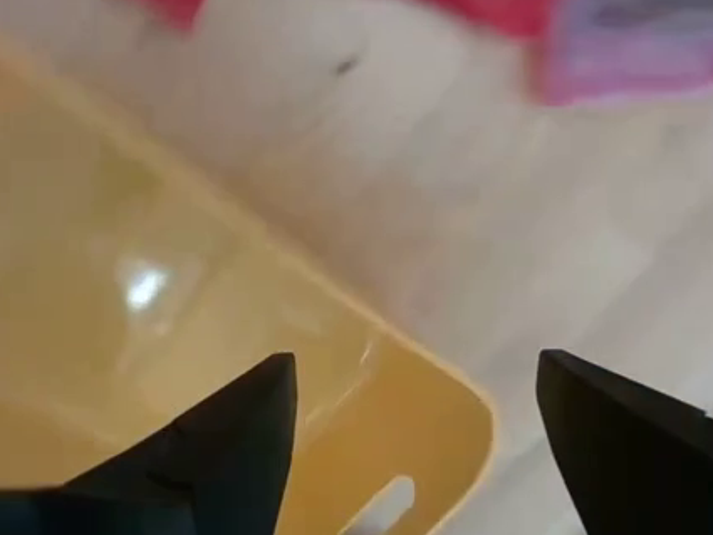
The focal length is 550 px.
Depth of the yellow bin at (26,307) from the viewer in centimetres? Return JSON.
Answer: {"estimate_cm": 20.0}
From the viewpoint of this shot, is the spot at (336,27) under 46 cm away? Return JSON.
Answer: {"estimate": true}
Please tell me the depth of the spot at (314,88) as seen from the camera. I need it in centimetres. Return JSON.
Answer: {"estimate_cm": 19.5}
